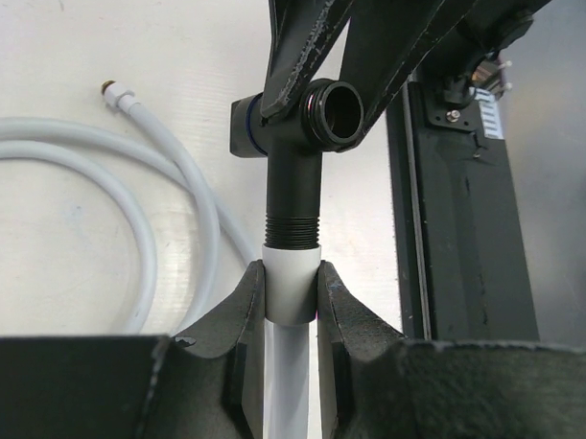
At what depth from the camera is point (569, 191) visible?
1.590 ft

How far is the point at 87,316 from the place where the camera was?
0.297 meters

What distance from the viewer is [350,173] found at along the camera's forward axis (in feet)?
1.329

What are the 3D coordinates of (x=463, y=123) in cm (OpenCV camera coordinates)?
(21.0, -11.8, 46.0)

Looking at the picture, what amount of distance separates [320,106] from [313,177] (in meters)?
0.026

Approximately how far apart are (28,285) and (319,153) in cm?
27.8

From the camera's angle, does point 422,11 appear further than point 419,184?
No

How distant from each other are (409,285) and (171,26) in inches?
14.51

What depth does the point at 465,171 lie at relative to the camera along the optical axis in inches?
17.46

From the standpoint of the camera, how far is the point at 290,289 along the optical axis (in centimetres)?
13.5

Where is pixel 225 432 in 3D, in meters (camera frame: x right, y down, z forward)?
(-0.011, 0.035, 0.061)

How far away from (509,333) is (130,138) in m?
0.430

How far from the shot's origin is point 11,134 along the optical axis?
1.030ft

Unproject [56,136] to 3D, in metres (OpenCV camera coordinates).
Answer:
(-0.204, -0.071, 0.325)

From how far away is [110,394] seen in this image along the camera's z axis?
0.102 feet

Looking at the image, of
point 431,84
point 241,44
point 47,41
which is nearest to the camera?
point 47,41

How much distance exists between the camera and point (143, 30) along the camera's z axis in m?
0.389

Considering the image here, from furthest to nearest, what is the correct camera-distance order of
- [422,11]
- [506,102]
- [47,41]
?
[506,102], [47,41], [422,11]

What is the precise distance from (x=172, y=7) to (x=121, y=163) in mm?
191

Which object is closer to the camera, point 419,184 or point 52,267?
point 52,267

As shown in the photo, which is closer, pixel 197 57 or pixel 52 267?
pixel 52 267

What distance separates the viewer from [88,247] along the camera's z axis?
1.026ft

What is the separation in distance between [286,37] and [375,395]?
0.117 m
